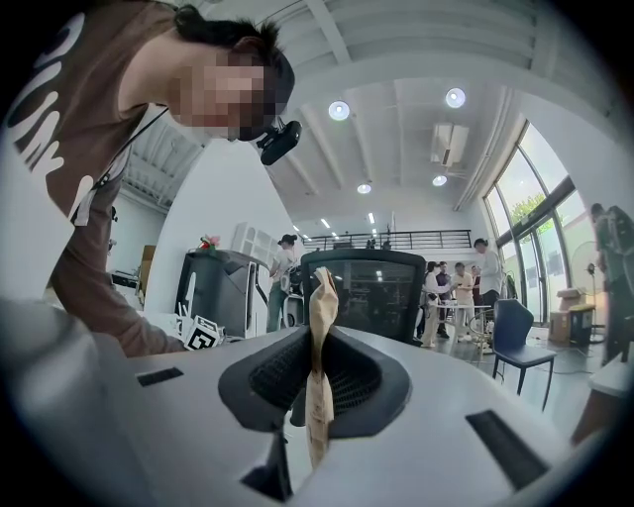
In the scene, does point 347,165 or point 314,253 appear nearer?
point 314,253

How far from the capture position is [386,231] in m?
6.68

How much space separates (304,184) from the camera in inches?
269.51

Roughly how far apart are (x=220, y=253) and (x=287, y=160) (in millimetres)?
5941

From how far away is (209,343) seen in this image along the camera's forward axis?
0.864 ft

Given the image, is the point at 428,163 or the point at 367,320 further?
the point at 428,163

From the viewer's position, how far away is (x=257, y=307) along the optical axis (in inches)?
48.51

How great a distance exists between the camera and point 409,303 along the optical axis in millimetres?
499

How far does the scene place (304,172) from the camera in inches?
246.38

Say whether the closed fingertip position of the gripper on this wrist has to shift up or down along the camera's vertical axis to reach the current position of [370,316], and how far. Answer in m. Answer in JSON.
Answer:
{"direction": "down", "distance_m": 0.200}

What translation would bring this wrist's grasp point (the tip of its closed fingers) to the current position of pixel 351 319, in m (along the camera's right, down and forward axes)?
(0.142, 0.221, 0.474)

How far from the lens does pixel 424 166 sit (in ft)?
14.89

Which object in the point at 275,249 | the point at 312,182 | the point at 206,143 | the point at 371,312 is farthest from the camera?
the point at 312,182

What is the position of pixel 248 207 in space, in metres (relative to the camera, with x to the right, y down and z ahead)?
(-1.307, -0.848, 2.593)

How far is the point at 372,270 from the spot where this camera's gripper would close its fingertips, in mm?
457

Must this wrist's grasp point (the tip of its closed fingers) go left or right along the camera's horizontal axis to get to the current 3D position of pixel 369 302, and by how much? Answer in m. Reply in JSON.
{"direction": "right", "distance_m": 0.207}

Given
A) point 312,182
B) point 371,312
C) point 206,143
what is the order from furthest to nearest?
point 312,182
point 206,143
point 371,312

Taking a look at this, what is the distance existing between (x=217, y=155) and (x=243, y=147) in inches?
54.16

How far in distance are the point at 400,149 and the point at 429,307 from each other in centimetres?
513.6

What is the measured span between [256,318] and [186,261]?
0.80 m

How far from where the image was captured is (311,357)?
0.333ft

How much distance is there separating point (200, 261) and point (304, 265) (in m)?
0.96

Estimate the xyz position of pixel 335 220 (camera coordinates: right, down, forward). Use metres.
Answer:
(0.870, -1.654, 7.499)

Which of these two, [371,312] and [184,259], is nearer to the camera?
[371,312]

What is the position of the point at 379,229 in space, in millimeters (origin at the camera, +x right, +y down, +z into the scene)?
(3026, -1159, 7017)

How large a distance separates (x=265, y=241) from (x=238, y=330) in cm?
217.0

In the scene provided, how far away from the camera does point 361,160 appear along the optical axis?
5.42m
